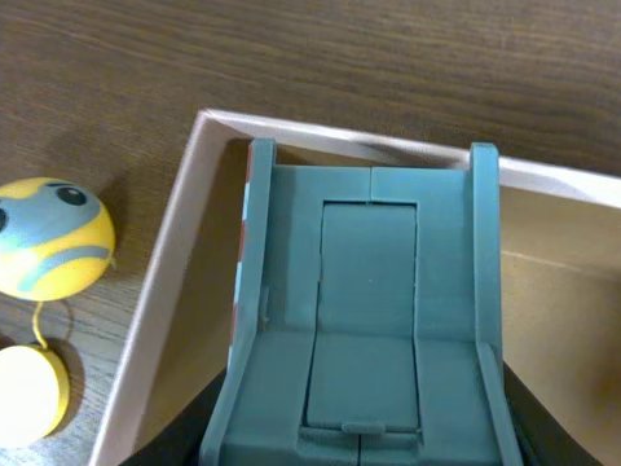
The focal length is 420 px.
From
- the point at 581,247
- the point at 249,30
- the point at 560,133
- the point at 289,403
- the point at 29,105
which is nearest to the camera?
the point at 289,403

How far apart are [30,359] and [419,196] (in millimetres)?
231

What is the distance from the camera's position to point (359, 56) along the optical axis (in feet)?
0.703

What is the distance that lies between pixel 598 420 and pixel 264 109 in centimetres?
20.7

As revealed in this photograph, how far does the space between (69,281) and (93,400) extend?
0.220 ft

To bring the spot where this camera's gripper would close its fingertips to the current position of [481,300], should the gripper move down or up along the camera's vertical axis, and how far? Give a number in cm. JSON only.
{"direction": "up", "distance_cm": 2.2}

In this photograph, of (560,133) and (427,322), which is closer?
(427,322)

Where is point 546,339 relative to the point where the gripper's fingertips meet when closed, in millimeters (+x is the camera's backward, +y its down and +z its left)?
(-70, 10, -90)

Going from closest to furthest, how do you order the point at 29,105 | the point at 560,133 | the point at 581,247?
the point at 581,247 < the point at 560,133 < the point at 29,105

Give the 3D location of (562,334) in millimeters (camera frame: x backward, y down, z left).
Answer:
(-163, 42, -103)

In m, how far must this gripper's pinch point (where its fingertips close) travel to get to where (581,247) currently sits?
0.114

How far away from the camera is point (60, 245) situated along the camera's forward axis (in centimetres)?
19.2

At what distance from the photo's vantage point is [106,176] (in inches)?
9.71

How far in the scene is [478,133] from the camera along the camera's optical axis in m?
0.189

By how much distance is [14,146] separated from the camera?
27.1cm

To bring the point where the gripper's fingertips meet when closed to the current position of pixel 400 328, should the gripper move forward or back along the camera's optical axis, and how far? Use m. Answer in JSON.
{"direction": "back", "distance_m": 0.019}

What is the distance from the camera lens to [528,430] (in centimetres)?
6.1

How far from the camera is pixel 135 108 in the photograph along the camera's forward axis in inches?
9.83

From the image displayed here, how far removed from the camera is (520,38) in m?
0.191

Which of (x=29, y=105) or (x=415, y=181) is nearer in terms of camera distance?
(x=415, y=181)

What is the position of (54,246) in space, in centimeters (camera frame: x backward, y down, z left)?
(-19.1, 0.6, 11.0)

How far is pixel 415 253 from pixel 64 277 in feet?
0.588

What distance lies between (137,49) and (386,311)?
0.248 metres

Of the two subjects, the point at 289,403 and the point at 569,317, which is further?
the point at 569,317

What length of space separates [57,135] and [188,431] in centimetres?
25.4

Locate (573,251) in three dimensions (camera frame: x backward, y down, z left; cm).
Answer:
(-15.6, 0.7, -10.3)

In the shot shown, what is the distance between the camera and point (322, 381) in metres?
0.069
